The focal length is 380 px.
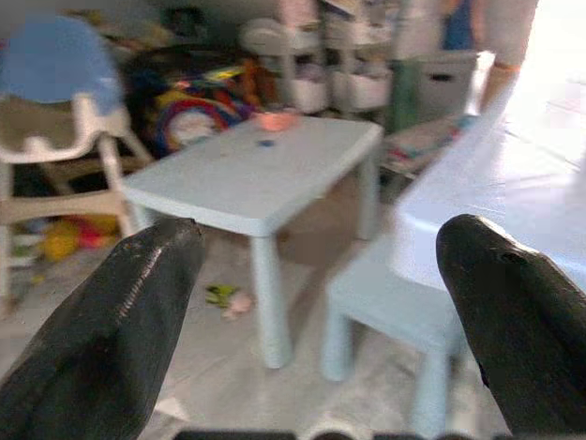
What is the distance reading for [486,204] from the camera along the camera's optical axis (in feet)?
0.828

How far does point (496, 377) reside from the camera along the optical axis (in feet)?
0.259

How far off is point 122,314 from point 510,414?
76 millimetres

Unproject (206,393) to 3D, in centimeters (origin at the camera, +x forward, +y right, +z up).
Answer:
(96.1, -21.6, -43.4)

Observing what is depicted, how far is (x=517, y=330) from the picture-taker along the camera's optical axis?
0.071 meters

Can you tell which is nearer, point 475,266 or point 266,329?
point 475,266

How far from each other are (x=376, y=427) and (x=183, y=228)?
0.927 metres

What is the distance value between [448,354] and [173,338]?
0.768m

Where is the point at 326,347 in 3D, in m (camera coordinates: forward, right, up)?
(0.931, 0.081, -0.310)

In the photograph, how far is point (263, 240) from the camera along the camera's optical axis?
84.0 centimetres

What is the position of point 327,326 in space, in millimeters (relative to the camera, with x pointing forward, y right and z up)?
(903, 81, -250)

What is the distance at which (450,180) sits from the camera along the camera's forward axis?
28.8 centimetres

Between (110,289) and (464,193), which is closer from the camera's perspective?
(110,289)

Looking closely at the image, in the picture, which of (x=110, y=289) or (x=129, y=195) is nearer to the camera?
(x=110, y=289)

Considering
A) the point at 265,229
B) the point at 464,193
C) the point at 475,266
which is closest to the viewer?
the point at 475,266

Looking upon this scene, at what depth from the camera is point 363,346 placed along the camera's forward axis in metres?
1.039

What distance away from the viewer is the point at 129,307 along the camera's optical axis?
6.3 centimetres

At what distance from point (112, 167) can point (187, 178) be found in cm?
35.5

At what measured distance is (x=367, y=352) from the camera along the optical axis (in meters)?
1.024

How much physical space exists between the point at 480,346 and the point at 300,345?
102.9 cm

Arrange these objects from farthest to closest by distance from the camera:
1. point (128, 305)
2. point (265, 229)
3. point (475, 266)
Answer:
1. point (265, 229)
2. point (475, 266)
3. point (128, 305)

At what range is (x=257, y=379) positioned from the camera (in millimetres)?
984
